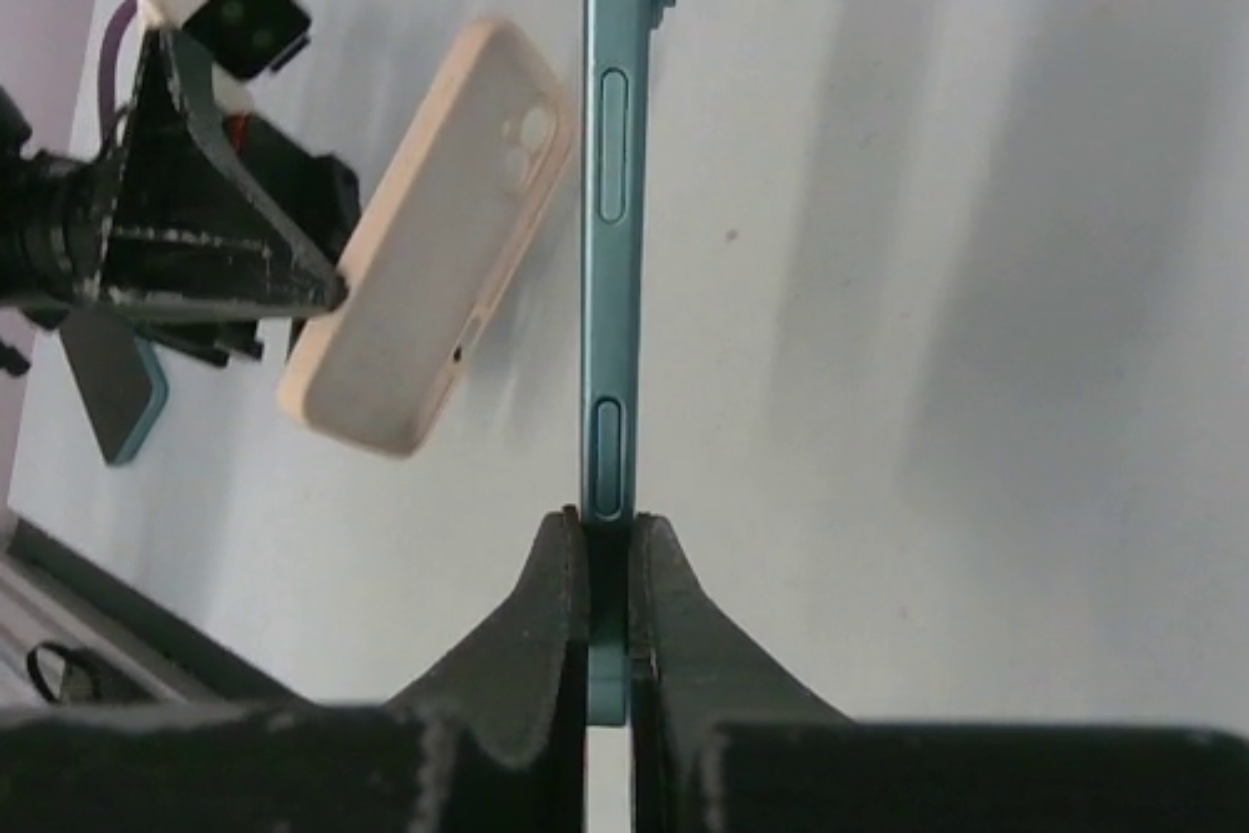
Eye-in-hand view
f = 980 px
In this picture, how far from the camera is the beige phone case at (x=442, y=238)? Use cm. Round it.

33 cm

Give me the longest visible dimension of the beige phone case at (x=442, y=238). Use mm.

148 mm

